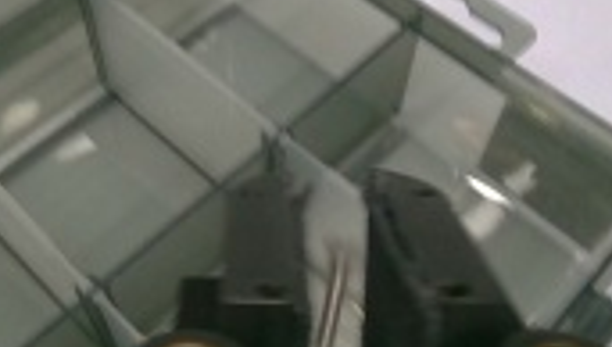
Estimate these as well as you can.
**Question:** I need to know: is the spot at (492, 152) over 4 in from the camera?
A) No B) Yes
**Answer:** B

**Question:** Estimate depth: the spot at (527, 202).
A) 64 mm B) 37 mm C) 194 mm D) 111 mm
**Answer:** C

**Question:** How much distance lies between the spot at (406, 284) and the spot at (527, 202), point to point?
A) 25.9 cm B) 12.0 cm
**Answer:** B

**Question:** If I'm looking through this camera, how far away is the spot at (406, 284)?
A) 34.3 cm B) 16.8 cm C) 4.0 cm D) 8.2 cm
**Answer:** D

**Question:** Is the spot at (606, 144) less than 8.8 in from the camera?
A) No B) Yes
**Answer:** B

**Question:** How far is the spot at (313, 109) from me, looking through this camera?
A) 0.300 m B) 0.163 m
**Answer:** B

